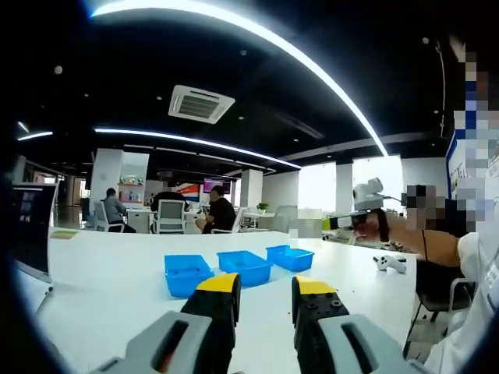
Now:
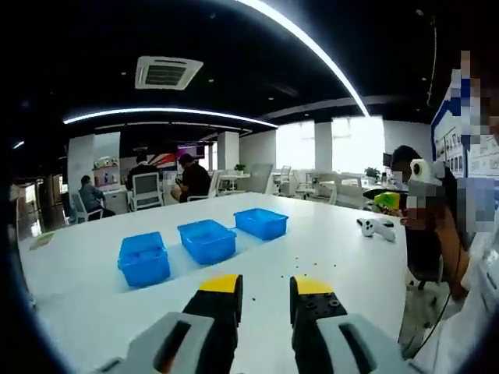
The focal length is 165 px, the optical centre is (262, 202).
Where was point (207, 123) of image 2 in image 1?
[232, 159]
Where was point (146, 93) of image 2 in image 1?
[179, 122]
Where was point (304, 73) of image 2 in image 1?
[327, 115]
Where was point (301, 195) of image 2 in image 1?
[320, 237]
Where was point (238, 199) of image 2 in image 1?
[265, 236]
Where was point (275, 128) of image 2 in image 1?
[298, 169]
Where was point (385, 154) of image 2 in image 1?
[403, 194]
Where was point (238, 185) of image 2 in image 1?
[259, 224]
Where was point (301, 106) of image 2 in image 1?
[324, 148]
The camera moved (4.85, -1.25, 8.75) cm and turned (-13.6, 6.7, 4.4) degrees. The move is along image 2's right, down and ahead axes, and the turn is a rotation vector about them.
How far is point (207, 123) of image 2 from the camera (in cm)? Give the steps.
Same point in image 1: (232, 159)
Lens distortion: too large to triangulate
Estimated depth ~ 462.1 cm
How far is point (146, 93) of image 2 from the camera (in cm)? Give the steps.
Same point in image 1: (179, 122)
Lens distortion: too large to triangulate
Estimated depth ~ 206.7 cm
